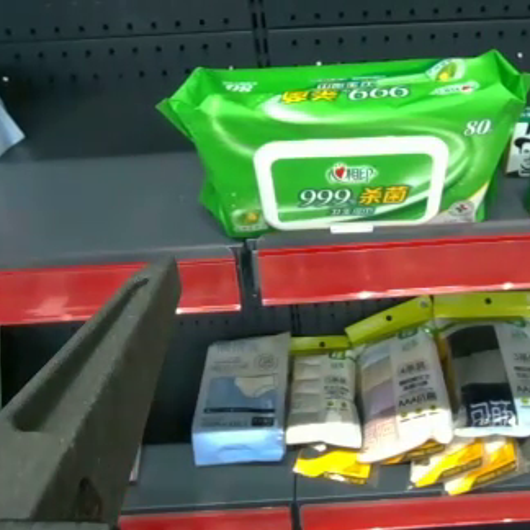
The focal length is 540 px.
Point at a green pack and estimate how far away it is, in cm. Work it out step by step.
Position in the image: (352, 146)
Edge pixels: (199, 154), (510, 135)
Apparent span = √((510 − 199)² + (154 − 135)²) = 312 px
True span ≈ 18.6 cm
Distance = focal length × true span ÷ apparent span = 540 × 18.6 ÷ 312 = 32.2 cm
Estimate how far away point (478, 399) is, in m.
0.65
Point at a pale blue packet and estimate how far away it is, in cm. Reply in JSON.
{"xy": [239, 411], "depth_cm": 72.2}
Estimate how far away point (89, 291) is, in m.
0.39
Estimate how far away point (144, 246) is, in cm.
38.8
